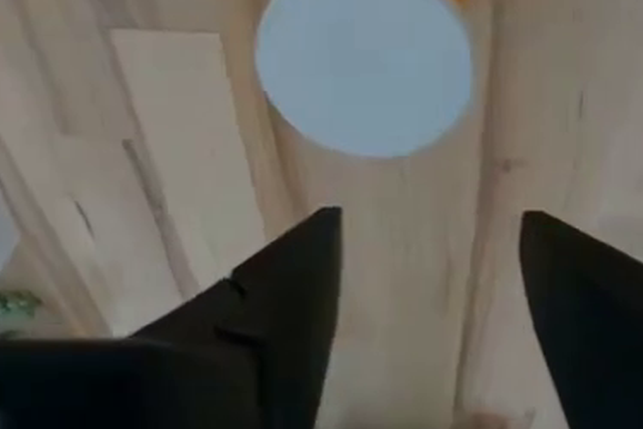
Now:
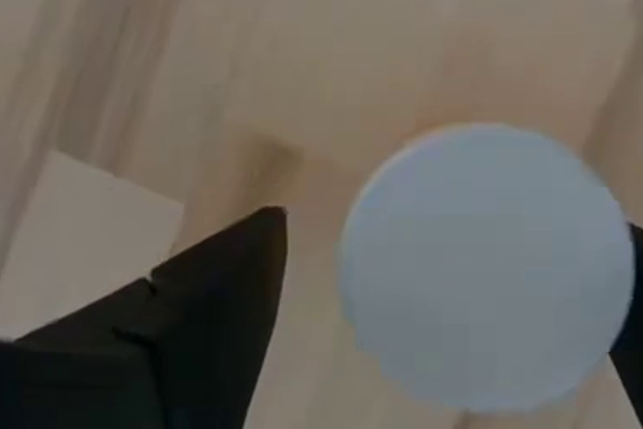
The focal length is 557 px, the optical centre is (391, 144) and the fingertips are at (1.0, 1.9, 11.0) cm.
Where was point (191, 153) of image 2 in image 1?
out of view
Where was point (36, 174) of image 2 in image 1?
[113, 48]
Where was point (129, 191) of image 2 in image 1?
[178, 39]
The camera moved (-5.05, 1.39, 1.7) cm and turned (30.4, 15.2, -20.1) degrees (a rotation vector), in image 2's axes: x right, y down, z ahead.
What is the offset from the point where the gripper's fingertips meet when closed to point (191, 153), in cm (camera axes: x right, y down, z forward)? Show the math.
In image 1: out of view, so can't triangulate
Estimated depth ≈ 14.8 cm
Right of the camera = (x − centre x) × depth ÷ focal length = (191 − 391) × 14.8 ÷ 557 = -5.3 cm
Down from the camera = (y − centre y) × depth ÷ focal length = (153 − 144) × 14.8 ÷ 557 = 0.2 cm
From the fingertips = (right, down, depth) − fingertips = (-5.3, 0.2, 14.8) − (1.0, 1.9, 11.0) = (-6.3, -1.7, 3.8) cm
Between the fingers? no
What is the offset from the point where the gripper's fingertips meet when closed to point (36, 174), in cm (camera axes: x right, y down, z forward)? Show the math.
In image 1: (113, 48)
Lens distortion: small
Corrected for the turn = (113, 48) rotated by (-30.4, -15.2, 20.1) degrees = (-98, 217)
Shift in x = -98 − 36 = -134 px
Pixels from centre = -98 − 391 = -489 px
Depth = (focal length × move right − pixels from centre × move ahead) ÷ shift = (557 × (-5.05) − (-489) × 1.7) ÷ (-134) = (-2812.85 − (-831.3)) ÷ (-134) = -1981.55 ÷ (-134) = 14.8 cm
Right of the camera = (x − centre x) × depth ÷ focal length = (36 − 391) × 14.8 ÷ 557 = -9.4 cm
Down from the camera = (y − centre y) × depth ÷ focal length = (174 − 144) × 14.8 ÷ 557 = 0.8 cm
From the fingertips = (right, down, depth) − fingertips = (-9.4, 0.8, 14.8) − (1.0, 1.9, 11.0) = (-10.4, -1.1, 3.8) cm
Between the fingers? no
